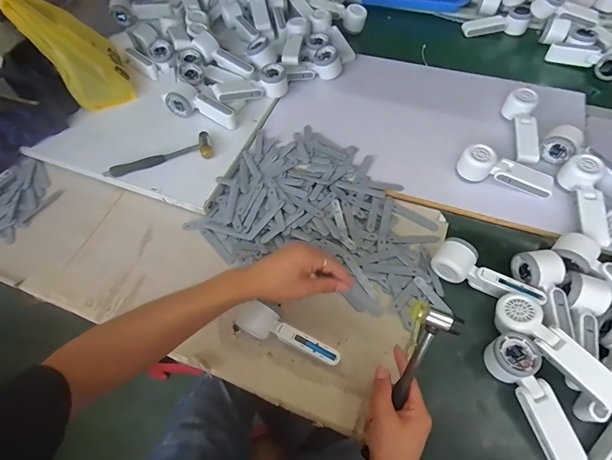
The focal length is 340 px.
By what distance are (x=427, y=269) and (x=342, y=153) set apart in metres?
0.281

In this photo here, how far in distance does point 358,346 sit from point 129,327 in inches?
12.71

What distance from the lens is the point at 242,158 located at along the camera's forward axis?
702mm

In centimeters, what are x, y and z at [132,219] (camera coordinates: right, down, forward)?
(-34.2, -2.1, 67.5)

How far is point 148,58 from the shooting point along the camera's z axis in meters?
0.788

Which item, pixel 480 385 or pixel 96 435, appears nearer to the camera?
pixel 480 385

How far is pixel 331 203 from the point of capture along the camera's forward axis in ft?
2.073

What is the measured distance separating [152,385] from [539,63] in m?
1.444

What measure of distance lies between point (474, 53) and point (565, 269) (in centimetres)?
67.9

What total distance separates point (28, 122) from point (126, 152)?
23.3 cm

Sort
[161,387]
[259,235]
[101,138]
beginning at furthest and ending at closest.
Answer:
[161,387] → [101,138] → [259,235]

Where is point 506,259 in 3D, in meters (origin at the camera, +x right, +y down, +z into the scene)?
(0.342, 0.051, 0.585)

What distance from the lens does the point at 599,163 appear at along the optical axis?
0.583 m

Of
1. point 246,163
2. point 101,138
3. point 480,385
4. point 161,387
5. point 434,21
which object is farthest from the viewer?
point 161,387

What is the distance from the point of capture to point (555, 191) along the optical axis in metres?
0.612

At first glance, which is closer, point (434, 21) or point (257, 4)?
point (257, 4)

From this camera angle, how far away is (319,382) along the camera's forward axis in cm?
51.3

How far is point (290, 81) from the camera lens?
76.9 cm

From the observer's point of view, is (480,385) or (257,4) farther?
(257,4)

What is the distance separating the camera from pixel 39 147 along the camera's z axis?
767mm

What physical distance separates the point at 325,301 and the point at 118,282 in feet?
1.222

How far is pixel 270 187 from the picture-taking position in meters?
0.659

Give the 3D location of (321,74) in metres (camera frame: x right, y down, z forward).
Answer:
(0.035, -0.363, 0.801)
